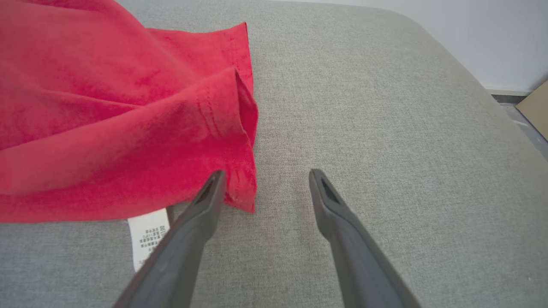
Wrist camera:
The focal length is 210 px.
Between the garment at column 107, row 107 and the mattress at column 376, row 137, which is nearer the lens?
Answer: the garment
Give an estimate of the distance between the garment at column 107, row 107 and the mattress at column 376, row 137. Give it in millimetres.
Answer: around 195 millimetres
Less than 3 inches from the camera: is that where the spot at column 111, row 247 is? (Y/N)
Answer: N
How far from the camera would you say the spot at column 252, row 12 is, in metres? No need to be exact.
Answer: around 0.27 metres
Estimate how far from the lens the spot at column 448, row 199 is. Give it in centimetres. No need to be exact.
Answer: around 15 centimetres
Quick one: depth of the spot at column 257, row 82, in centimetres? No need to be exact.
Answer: around 19 centimetres
